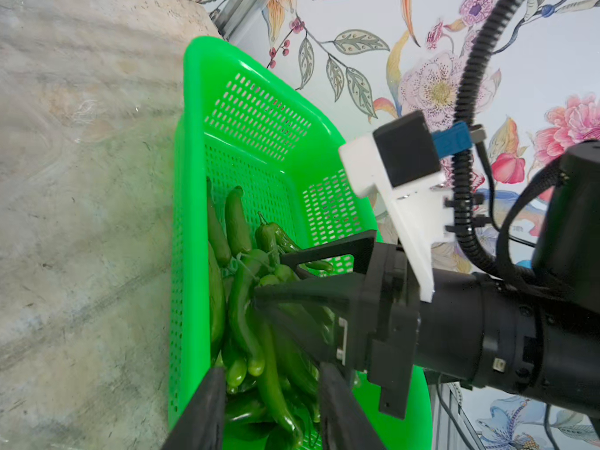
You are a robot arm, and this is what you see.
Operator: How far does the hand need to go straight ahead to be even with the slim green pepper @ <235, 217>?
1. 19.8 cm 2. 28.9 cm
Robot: 1
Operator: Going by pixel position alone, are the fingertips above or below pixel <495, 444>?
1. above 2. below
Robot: 1
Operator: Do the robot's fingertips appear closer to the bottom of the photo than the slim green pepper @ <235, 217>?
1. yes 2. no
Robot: 1
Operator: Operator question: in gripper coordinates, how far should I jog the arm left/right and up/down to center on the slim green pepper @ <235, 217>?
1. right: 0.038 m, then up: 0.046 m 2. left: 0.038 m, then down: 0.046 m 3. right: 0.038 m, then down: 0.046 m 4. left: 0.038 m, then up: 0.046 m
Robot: 2
